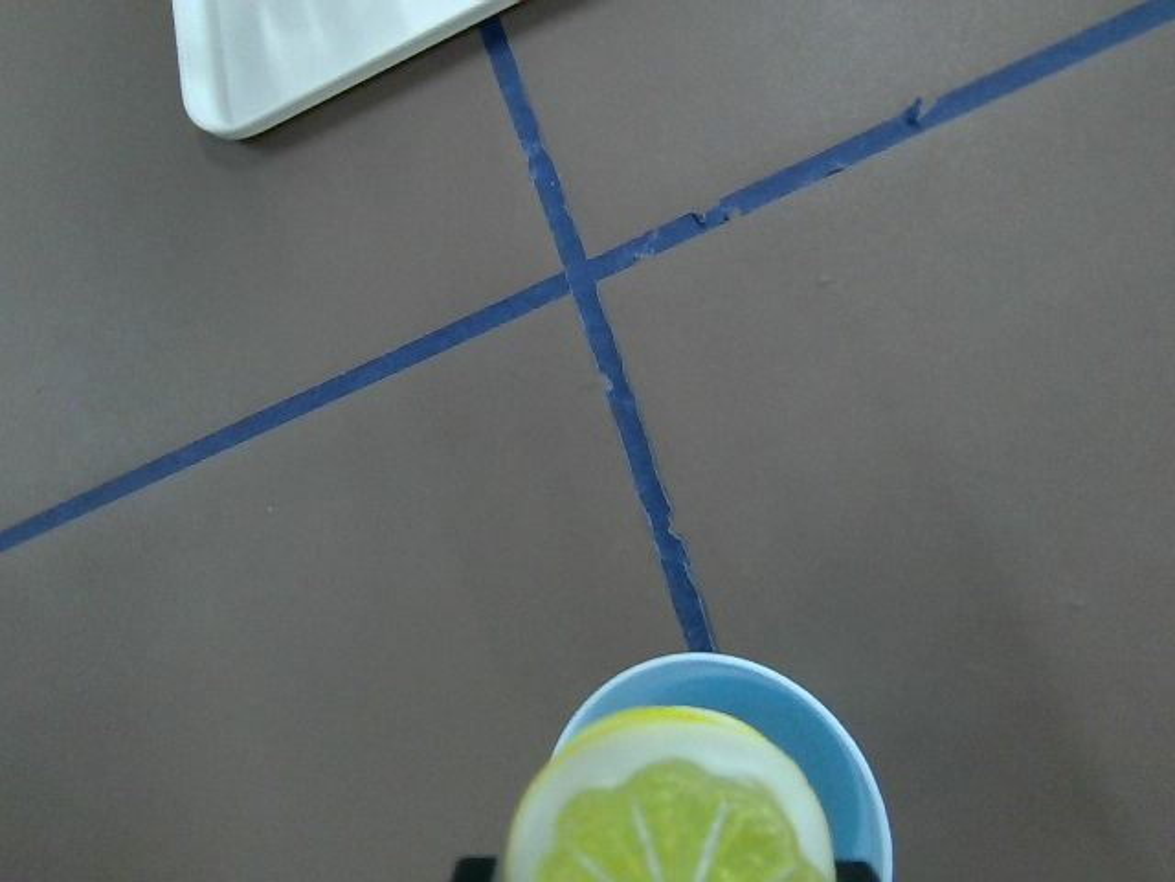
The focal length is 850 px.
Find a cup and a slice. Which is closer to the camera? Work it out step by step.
Cup: pixel (727, 684), depth: about 20.5 cm
Slice: pixel (663, 794), depth: about 12.8 cm
Compare the depths: 12.8 < 20.5
Answer: slice
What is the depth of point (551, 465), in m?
0.308
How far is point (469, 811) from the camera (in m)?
0.290
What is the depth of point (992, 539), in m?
0.256
